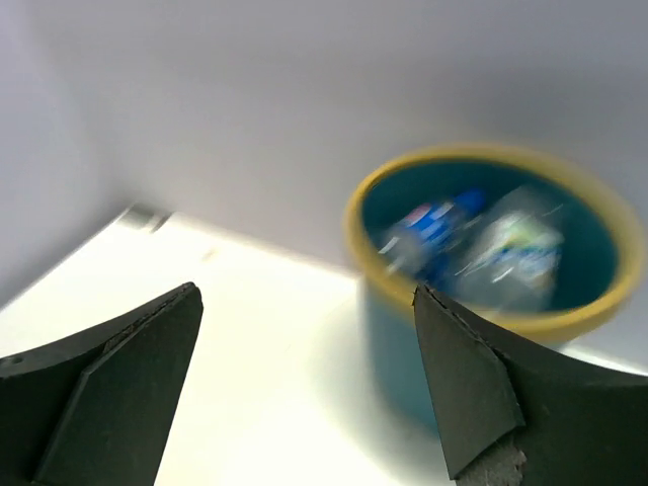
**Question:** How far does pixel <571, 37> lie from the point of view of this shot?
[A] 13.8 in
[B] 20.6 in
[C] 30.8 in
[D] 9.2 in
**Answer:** [A]

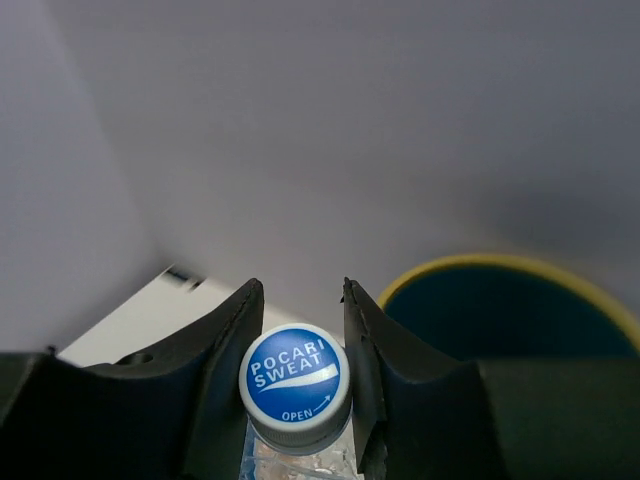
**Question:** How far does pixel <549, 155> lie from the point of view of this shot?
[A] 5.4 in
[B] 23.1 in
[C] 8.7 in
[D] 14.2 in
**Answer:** [D]

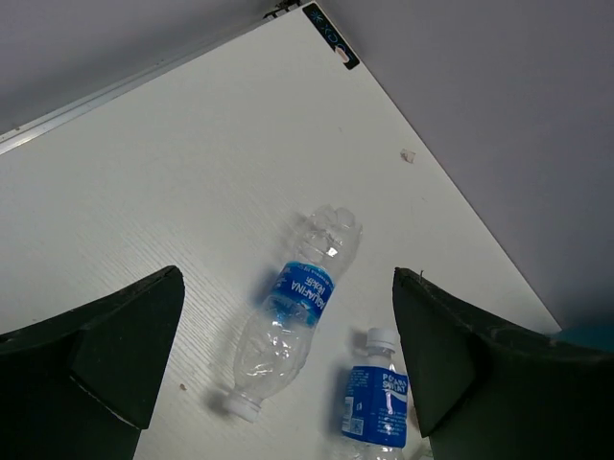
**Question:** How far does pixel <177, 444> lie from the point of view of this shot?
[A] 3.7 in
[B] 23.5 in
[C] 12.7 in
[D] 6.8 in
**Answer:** [C]

